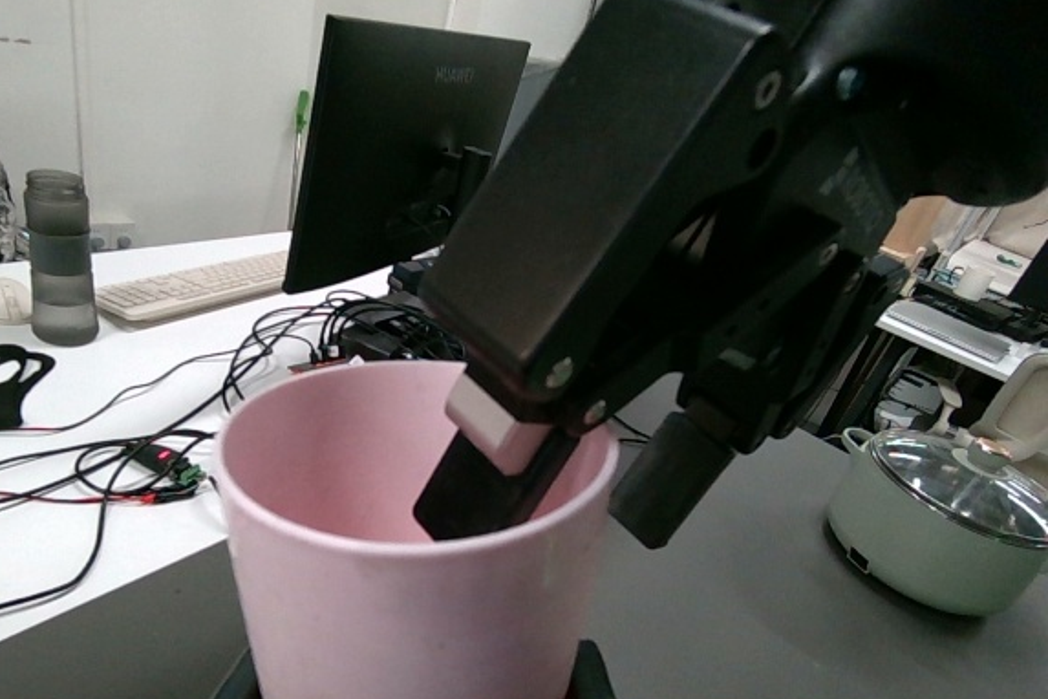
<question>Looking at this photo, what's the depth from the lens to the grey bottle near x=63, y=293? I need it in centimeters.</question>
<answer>About 90.6 cm</answer>
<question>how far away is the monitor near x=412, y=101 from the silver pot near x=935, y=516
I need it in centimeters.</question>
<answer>About 81.4 cm</answer>
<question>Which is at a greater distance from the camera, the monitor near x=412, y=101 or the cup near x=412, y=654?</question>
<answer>The monitor</answer>
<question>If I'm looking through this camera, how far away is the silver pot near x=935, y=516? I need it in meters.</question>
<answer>About 0.832 m</answer>
